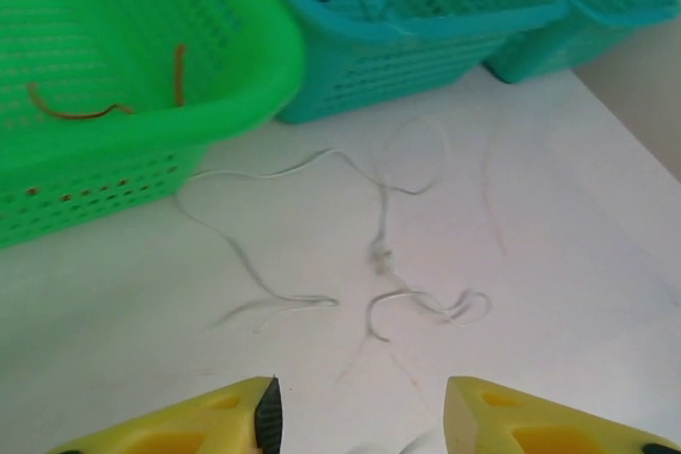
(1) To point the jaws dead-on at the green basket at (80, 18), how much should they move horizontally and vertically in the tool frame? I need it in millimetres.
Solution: left 170mm, then up 63mm
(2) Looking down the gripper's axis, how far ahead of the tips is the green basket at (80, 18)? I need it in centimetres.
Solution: 23.9cm
